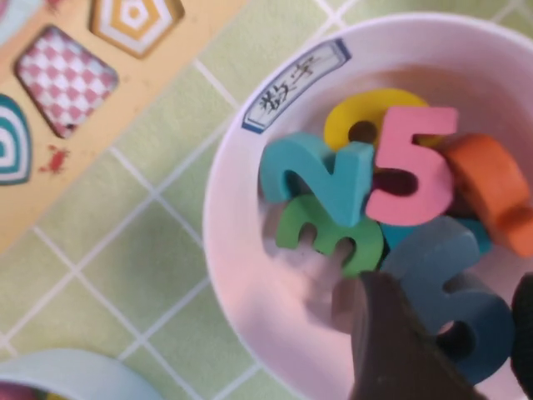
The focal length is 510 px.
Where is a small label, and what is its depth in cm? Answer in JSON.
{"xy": [296, 83], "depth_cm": 16.0}
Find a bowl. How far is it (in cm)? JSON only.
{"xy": [226, 217], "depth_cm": 17.0}
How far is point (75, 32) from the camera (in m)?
0.201
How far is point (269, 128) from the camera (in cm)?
17.2
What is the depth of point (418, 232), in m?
0.124
